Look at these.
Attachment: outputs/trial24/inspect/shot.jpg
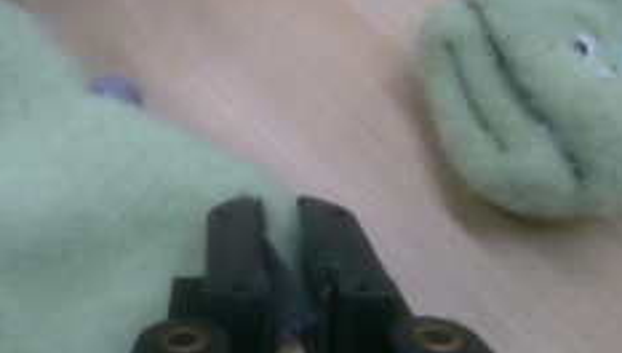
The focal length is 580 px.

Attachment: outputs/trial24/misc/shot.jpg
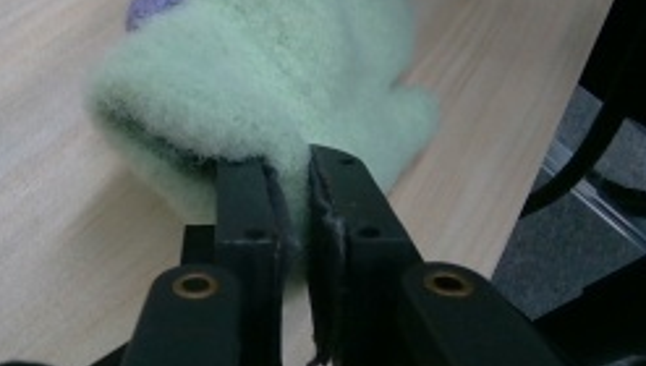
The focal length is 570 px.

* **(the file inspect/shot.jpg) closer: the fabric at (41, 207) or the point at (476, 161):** the fabric at (41, 207)
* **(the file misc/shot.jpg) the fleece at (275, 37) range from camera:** 117 mm
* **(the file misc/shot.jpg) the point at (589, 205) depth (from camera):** 1261 mm
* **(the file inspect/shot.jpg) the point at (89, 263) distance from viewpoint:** 97 mm
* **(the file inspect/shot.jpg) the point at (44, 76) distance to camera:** 118 mm
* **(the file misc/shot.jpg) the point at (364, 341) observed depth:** 76 mm
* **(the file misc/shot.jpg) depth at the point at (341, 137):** 124 mm
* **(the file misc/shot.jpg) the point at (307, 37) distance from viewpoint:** 126 mm
